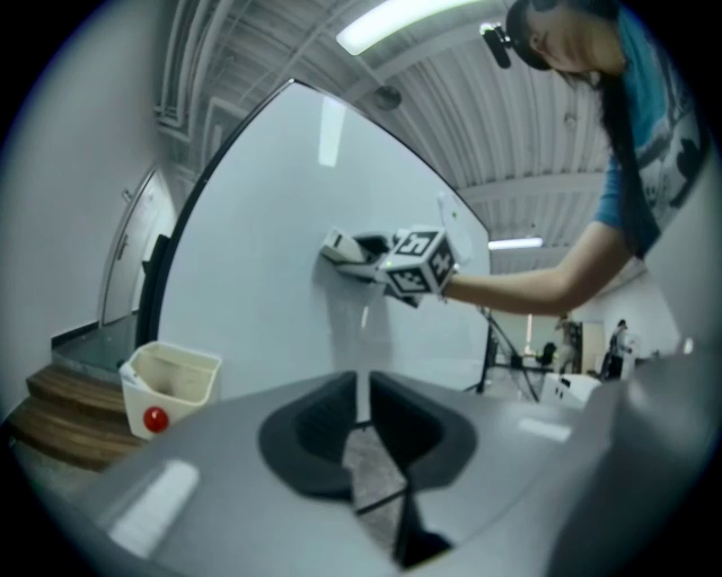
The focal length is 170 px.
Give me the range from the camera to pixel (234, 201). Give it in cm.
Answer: Roughly 24.0 centimeters from the viewpoint.
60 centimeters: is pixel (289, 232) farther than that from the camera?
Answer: No
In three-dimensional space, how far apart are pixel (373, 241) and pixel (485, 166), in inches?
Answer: I get 84.3 inches.
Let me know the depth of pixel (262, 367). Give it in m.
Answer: The depth is 0.250 meters.
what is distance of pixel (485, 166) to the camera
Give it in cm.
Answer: Estimated at 139.9 centimeters.
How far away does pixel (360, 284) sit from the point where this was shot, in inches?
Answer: 14.3 inches from the camera.
